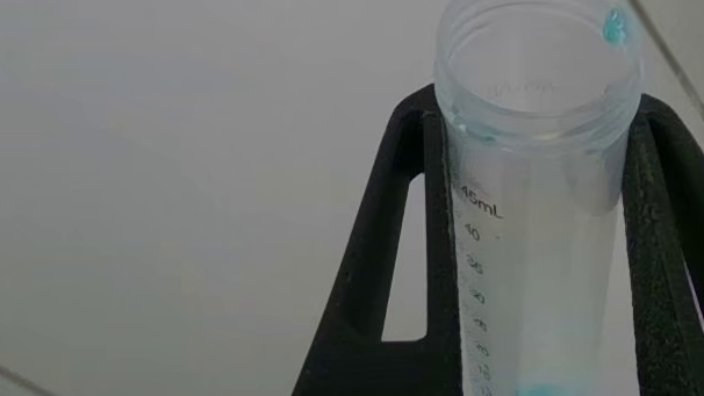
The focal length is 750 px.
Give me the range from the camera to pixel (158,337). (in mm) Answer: 474 mm
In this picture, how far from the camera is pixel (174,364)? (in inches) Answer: 19.3 in
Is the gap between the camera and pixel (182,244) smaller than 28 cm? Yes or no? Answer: No
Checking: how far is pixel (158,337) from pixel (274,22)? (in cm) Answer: 22.5 cm
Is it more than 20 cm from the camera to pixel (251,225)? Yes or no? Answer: Yes
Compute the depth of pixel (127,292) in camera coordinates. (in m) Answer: 0.449 m
